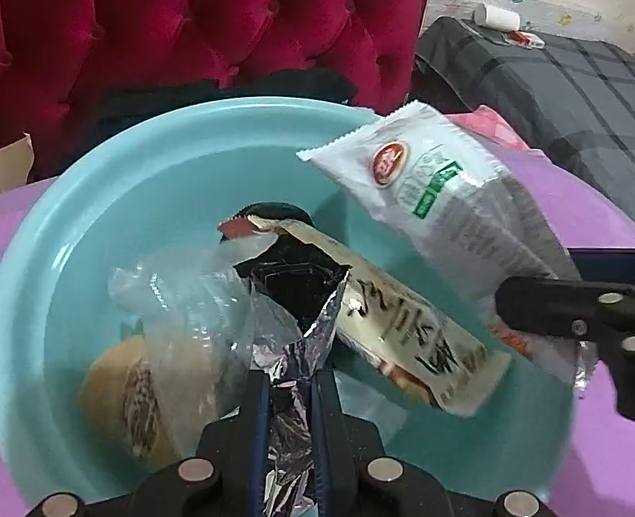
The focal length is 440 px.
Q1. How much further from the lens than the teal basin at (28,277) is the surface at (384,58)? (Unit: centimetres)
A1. 79.6cm.

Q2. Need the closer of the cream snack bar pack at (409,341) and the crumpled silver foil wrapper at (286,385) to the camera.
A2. The crumpled silver foil wrapper.

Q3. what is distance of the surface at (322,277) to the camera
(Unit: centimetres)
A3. 13.1cm.

